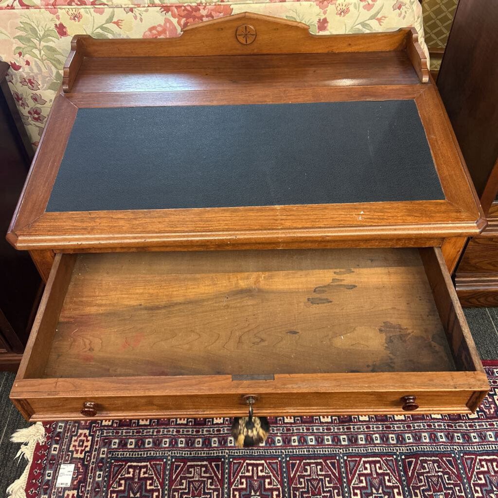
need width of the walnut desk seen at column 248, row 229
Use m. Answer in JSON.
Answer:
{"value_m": 0.80}
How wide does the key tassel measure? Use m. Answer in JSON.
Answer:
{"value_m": 0.06}
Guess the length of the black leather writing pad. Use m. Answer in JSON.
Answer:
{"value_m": 0.64}
